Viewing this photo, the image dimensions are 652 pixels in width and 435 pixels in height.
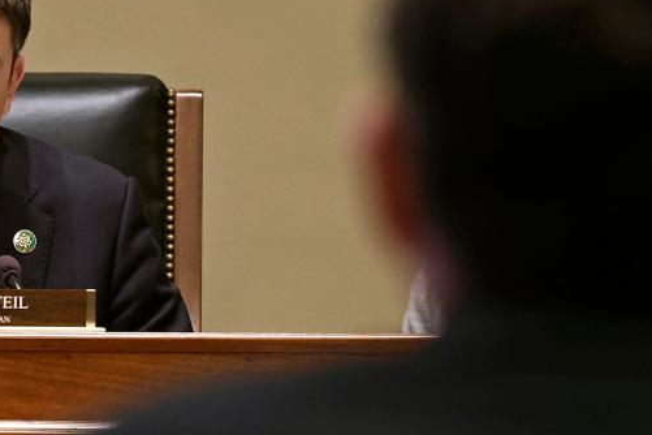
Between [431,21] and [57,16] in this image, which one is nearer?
[431,21]

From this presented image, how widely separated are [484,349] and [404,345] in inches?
106

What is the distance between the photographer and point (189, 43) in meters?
9.12

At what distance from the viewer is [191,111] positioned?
736cm

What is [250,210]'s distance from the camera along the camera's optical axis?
9.13 m

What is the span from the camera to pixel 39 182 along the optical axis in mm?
7007

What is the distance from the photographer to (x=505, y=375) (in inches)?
68.7

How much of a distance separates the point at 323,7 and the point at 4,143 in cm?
213

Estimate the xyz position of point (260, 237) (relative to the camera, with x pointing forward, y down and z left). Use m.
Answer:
(9.13, 0.04, 0.14)

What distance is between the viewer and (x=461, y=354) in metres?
1.77

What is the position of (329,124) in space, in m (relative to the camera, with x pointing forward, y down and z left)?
(9.18, -0.20, -0.01)

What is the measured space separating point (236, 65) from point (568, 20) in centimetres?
743

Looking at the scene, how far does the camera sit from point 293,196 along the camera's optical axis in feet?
30.0

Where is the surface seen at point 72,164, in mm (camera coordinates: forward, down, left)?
(7111, -90, 433)

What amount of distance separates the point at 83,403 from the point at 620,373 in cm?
281

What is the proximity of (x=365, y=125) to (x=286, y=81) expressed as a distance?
7.28m

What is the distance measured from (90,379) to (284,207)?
460cm

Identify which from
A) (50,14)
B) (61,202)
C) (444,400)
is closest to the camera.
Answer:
(444,400)

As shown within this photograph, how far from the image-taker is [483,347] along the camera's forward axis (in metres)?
1.78

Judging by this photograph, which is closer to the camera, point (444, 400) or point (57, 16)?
point (444, 400)

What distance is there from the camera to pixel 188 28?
29.9 ft

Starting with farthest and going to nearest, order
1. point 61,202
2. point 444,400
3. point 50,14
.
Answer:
point 50,14 → point 61,202 → point 444,400
